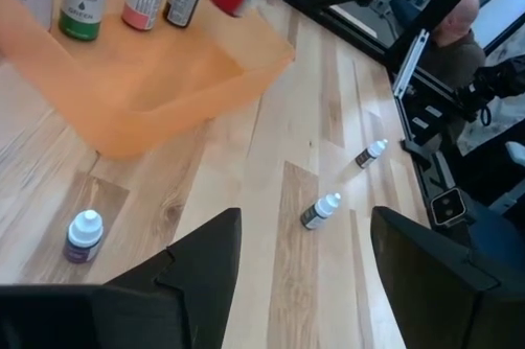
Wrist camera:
the cap near (86, 229) breadth (centimetres) ... 1.9
camera range to the cap near (86, 229) (centimetres) ... 19.4
